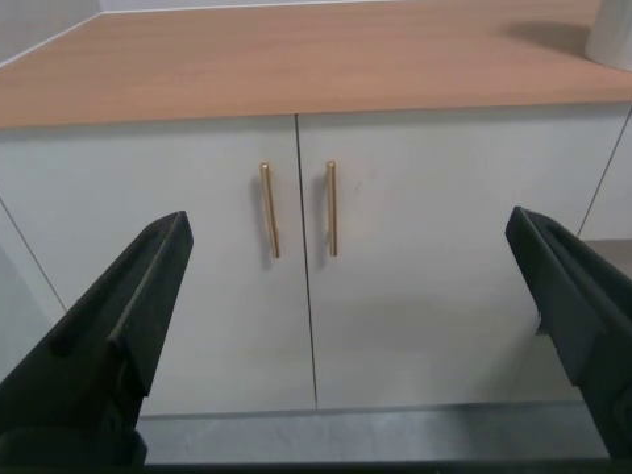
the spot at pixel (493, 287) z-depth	679 millimeters
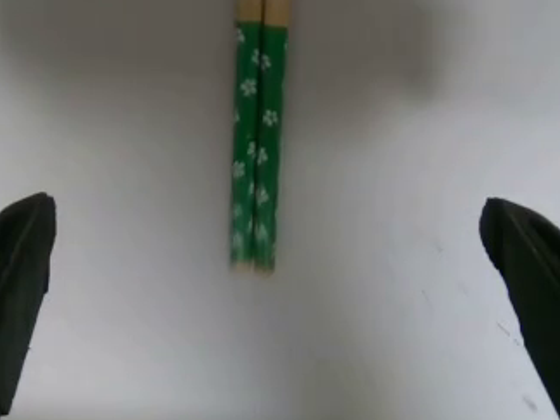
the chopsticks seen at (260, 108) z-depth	170 millimeters
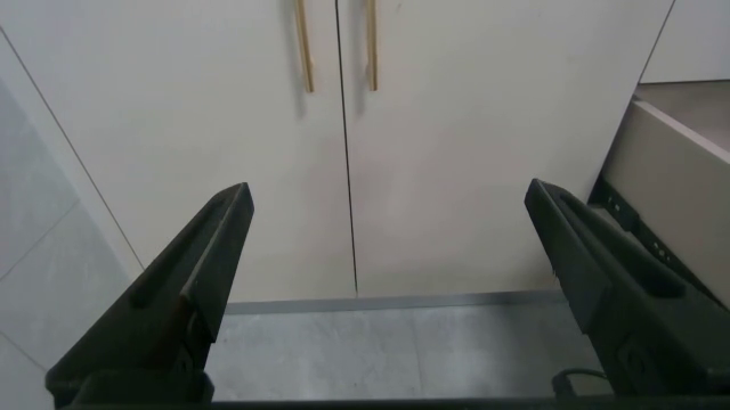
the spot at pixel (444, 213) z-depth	627 millimeters
